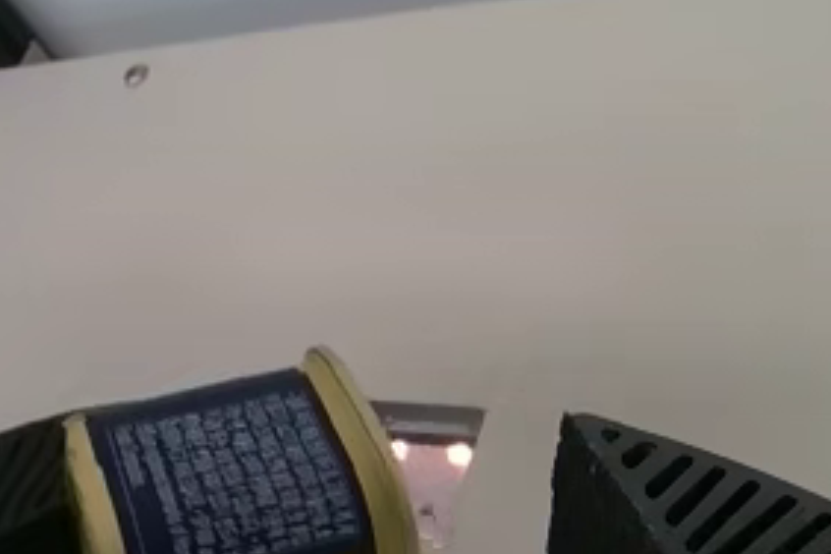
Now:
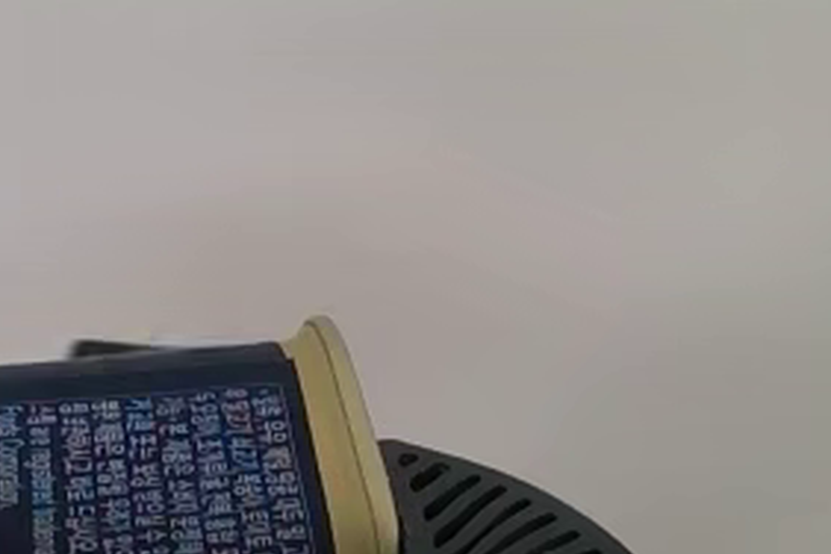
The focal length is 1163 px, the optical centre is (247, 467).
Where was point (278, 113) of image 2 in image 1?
[512, 202]
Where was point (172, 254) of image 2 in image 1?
[419, 324]
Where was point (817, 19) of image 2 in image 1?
out of view
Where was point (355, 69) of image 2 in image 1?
[582, 163]
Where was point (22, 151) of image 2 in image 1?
[278, 240]
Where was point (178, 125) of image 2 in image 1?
[420, 215]
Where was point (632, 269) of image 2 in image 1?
out of view
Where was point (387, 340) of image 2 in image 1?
[621, 392]
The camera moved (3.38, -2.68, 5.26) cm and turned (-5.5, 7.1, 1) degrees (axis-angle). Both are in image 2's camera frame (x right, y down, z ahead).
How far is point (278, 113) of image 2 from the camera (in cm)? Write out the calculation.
In image 1: (512, 202)
Lens distortion: small
With the camera's turn undone = (512, 202) rotated by (5.5, -7.1, -1) degrees = (363, 85)
Disparity in x = 363 - 278 = 85 px
Pixels from centre = 363 - 247 = 116 px
Depth = (focal length * move right - pixels from centre * move ahead) / disparity = (1163 * 3.38 - 116 * 5.26) / 85 = (3930.94 - 610.16) / 85 = 3320.78 / 85 = 39.1 cm
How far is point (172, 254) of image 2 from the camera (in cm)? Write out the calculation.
In image 1: (419, 324)
Lens distortion: small
With the camera's turn undone = (419, 324) rotated by (5.5, -7.1, -1) degrees = (272, 209)
Disparity in x = 272 - 172 = 100 px
Pixels from centre = 272 - 247 = 25 px
Depth = (focal length * move right - pixels from centre * move ahead) / disparity = (1163 * 3.38 - 25 * 5.26) / 100 = (3930.94 - 131.5) / 100 = 3799.44 / 100 = 38.0 cm
